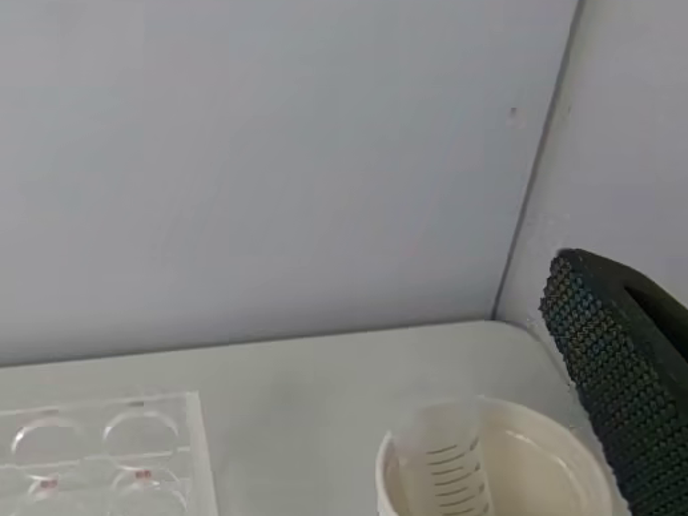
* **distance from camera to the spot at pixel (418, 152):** 45 centimetres.
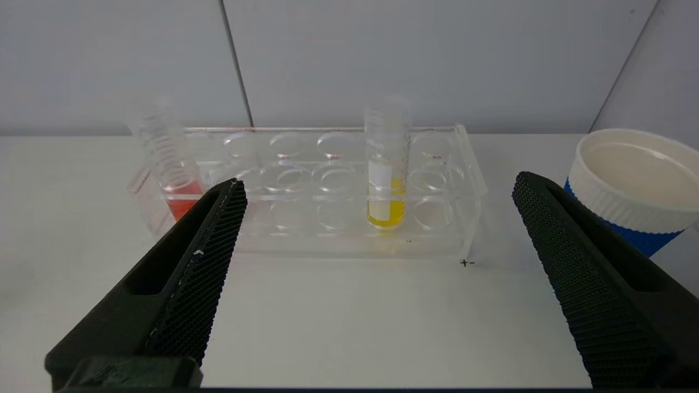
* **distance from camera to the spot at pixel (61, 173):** 36 centimetres.
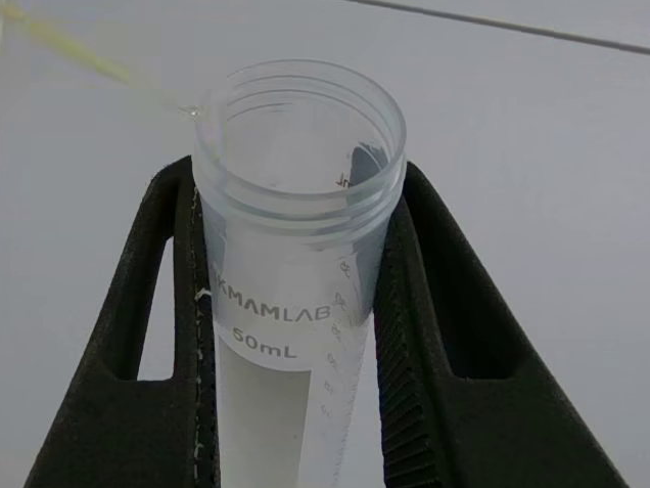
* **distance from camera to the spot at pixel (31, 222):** 34 centimetres.
